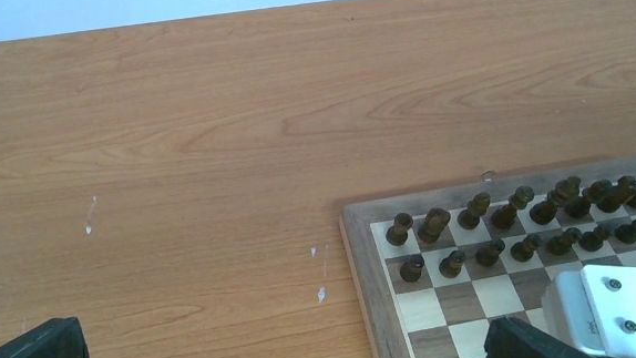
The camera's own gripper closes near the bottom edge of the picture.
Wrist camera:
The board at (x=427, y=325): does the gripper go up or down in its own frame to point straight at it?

down

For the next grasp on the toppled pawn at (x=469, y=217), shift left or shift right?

right

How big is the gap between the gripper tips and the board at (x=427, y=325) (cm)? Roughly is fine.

26 cm

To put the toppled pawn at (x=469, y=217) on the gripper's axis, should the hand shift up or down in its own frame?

down

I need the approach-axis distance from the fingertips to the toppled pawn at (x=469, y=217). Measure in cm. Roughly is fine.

24 cm

